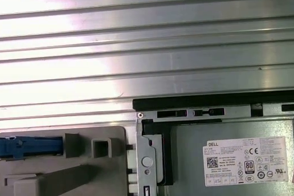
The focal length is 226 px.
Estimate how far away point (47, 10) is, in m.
0.386
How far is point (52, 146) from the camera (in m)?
0.312
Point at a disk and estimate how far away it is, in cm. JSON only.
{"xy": [27, 147], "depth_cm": 26.2}
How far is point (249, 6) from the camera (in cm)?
37.2
